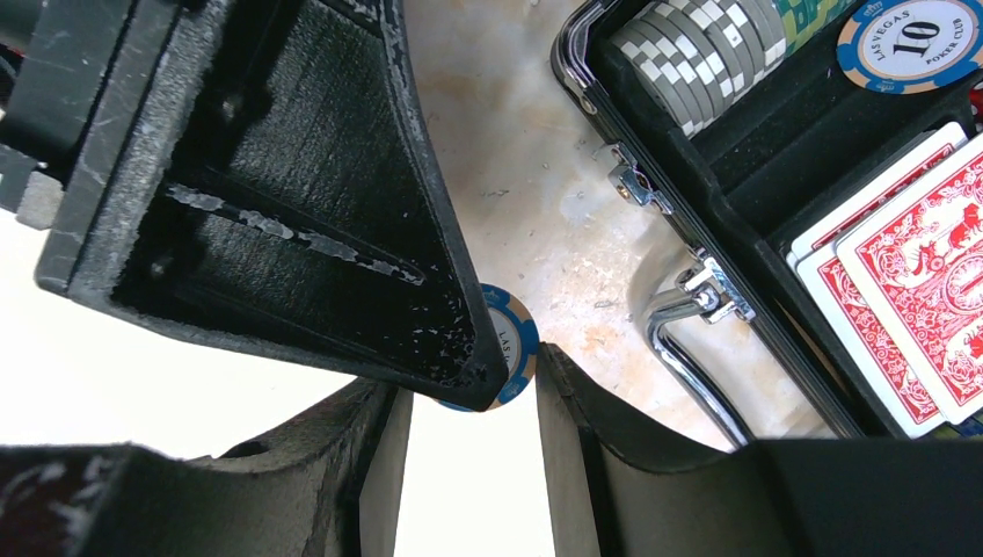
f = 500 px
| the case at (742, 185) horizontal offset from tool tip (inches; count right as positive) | +3.7 |
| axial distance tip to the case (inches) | 2.5 |
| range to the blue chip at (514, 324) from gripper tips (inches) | 0.5 |
